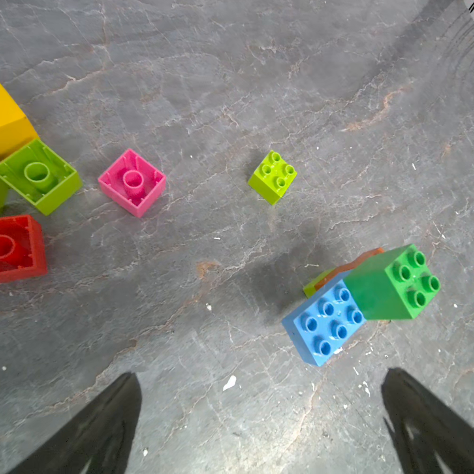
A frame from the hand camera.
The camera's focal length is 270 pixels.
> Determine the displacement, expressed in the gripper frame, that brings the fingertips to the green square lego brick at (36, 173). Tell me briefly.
14.5 centimeters left, 4.5 centimeters up and 11.0 centimeters forward.
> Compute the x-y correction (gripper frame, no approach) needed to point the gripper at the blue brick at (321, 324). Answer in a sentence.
It's 4.0 centimeters right and 3.7 centimeters down.
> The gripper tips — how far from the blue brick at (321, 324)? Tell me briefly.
About 8.7 centimeters from the blue brick at (321, 324).
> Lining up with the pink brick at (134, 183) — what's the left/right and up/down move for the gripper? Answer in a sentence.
I'd say 9.3 centimeters left and 3.3 centimeters up.
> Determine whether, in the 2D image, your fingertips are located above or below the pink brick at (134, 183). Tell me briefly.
In the 2D image, the fingertips are below the pink brick at (134, 183).
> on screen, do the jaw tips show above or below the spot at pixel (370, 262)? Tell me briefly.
In the frame, the jaw tips are below the spot at pixel (370, 262).
